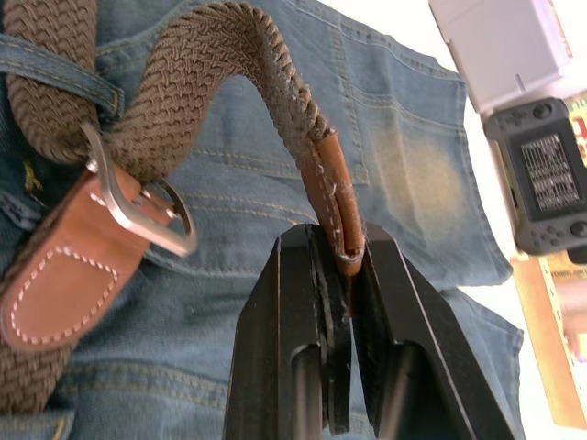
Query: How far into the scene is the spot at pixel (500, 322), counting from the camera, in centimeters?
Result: 38.3
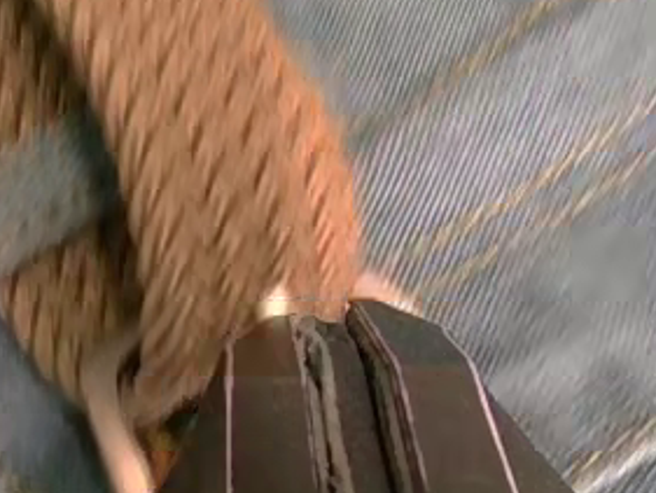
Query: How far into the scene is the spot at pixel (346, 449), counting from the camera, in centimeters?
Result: 6.9
